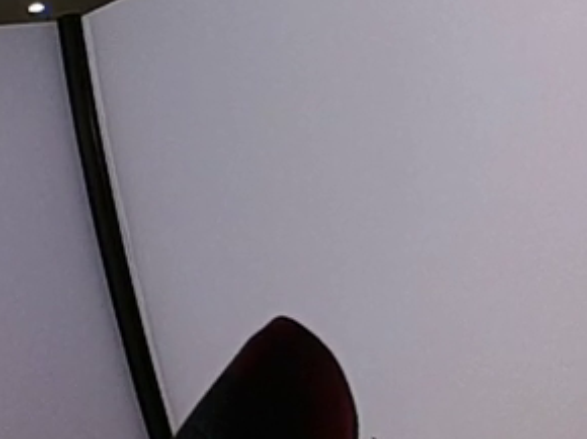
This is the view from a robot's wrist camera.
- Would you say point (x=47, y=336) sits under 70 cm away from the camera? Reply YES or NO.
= NO
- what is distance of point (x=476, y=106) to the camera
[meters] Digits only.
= 0.65
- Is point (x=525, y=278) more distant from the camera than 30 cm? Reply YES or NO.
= YES
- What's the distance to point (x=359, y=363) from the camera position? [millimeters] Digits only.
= 831
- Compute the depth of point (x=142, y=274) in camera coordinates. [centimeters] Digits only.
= 108
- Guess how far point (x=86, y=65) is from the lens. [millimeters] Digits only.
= 1031
